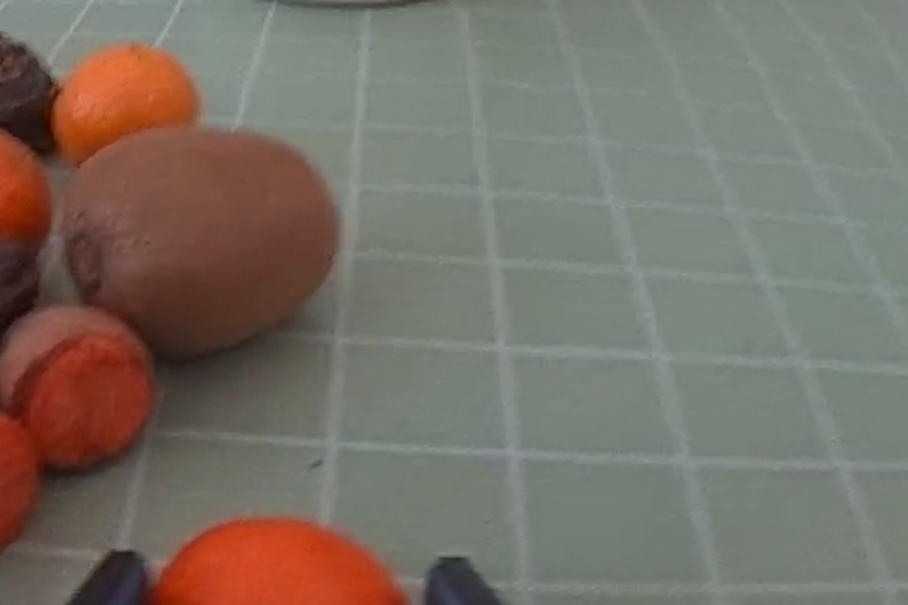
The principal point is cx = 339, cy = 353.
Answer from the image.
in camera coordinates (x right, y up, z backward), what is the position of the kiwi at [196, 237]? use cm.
(-2.0, 1.9, -20.1)

